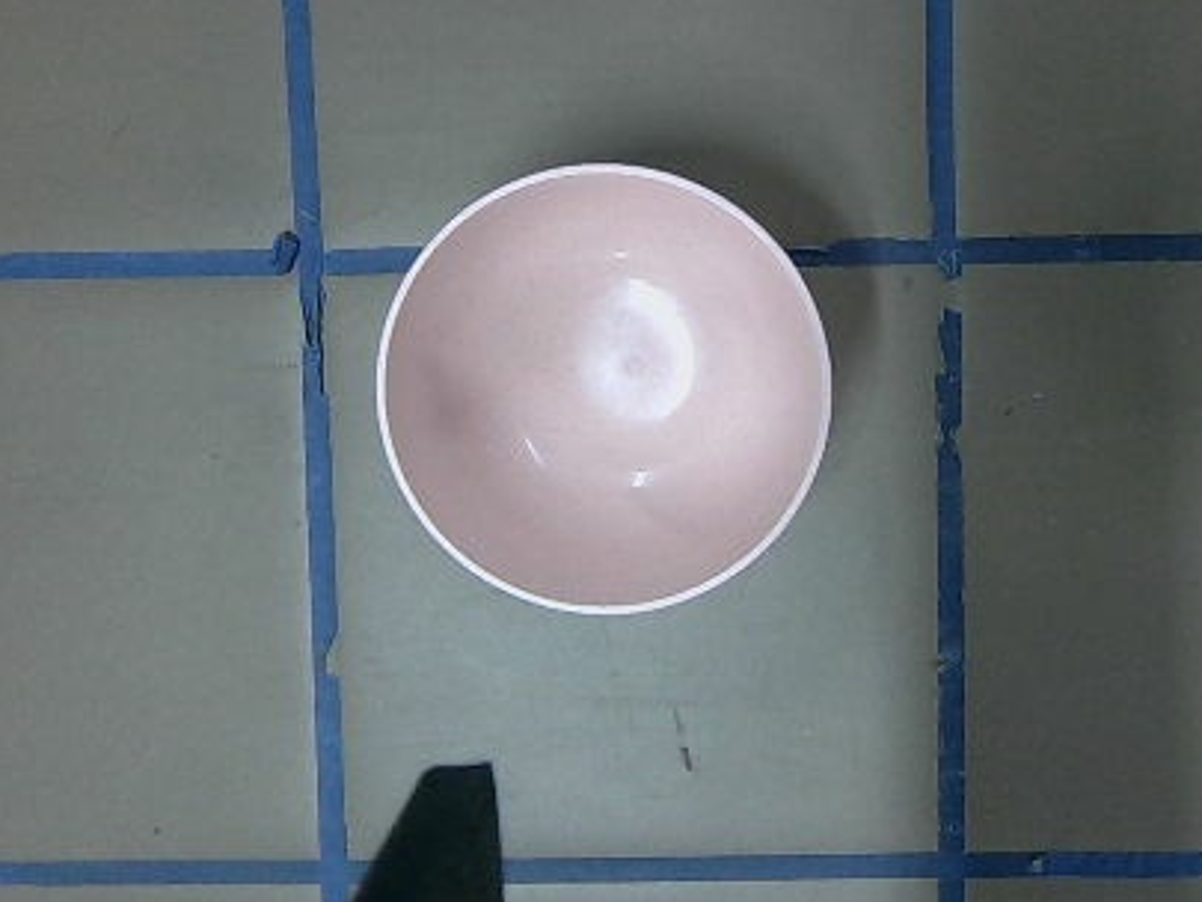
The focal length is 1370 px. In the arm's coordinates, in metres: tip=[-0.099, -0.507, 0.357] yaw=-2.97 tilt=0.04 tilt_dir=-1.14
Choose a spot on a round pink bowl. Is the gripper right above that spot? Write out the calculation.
Round pink bowl: at (601, 348)
Going straight down, the gripper lands at: (847, 391)
Offset right in the picture: about -0.092 m
Offset up in the picture: about 0.018 m
Picture right, in the arm's axes = (cos(yaw), sin(yaw)) = (cos(-2.97), sin(-2.97)) = (-0.985, -0.171)
Picture up, in the arm's axes = (-sin(yaw), cos(yaw)) = (0.171, -0.985)
Move = offset right * picture right + offset up * picture up = -0.092 * (-0.985, -0.171) + 0.018 * (0.171, -0.985) = (0.094, -0.002) m
Goal = tip + move = (-0.099, -0.507) + (0.094, -0.002) = (-0.005, -0.509) m
Length of the move = sqrt(0.094^2 + (-0.002)^2) = 0.094 m
Lined up (within 0.02 m)? 0.094 >= 0.02, so no
